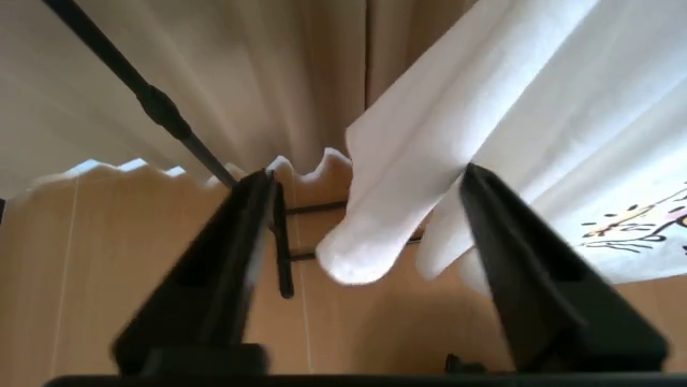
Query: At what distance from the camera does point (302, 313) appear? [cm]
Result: 112.2 centimetres, roughly.
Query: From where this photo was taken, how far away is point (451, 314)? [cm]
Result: Depth: 109.9 centimetres.
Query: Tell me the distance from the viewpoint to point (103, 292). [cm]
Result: 117.1 centimetres.
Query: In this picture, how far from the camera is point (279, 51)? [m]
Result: 0.746 metres or so.
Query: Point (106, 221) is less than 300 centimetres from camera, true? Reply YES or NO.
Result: YES
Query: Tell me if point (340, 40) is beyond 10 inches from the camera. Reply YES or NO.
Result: YES
